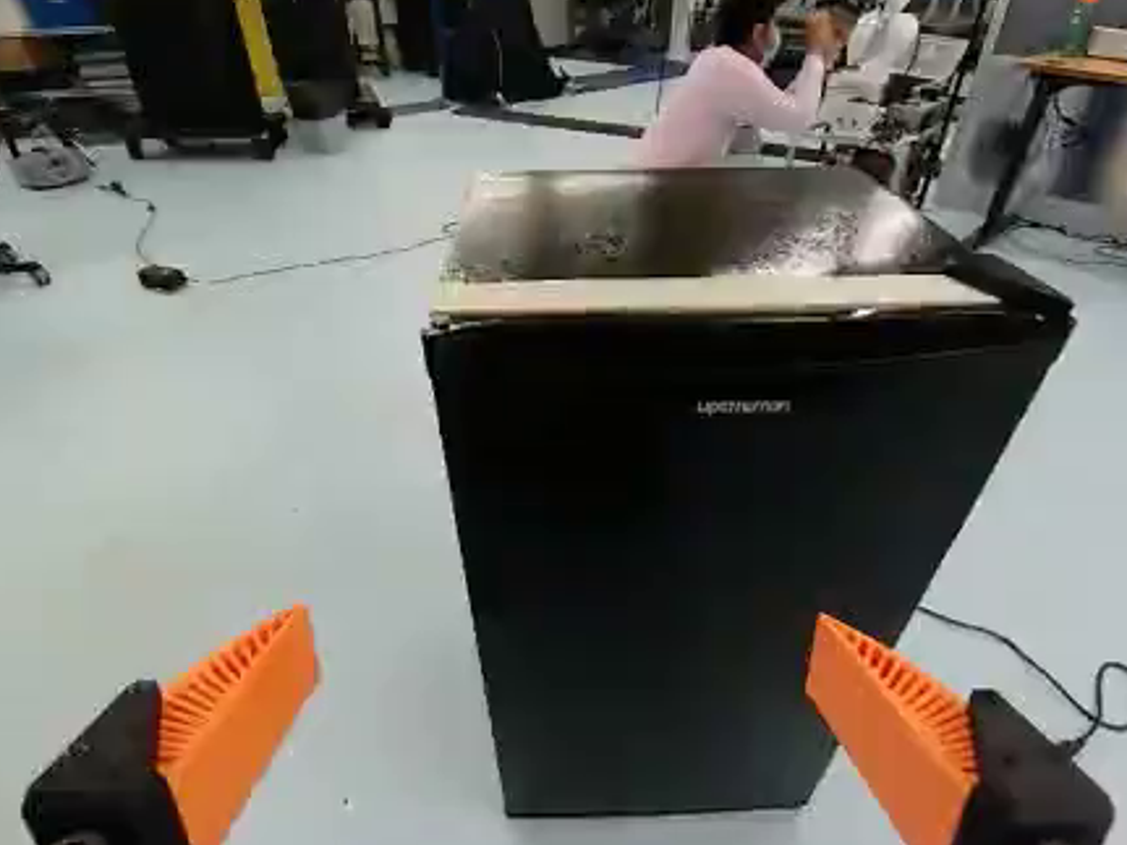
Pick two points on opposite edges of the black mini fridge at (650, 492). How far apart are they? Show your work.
Real span ~ 45.7 cm
Endpoints: (450, 496), (984, 488)
Span in the image = sqrt((984 - 450)**2 + (496 - 488)**2) = 534 px
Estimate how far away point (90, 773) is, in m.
0.11
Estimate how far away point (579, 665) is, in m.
0.69
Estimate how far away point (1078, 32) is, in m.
2.37
